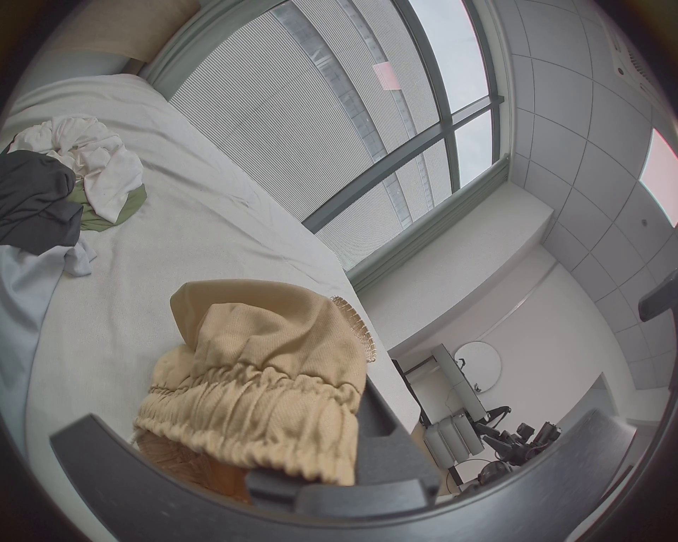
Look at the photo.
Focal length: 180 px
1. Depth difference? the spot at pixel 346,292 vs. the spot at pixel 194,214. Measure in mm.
799
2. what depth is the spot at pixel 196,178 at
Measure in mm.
452
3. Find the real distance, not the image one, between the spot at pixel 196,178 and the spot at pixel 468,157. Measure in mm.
2324
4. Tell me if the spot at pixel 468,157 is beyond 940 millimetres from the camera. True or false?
true
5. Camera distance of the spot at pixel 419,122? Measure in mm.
1213
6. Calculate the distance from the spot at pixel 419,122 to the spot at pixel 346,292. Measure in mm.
1559
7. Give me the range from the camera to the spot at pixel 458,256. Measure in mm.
1805
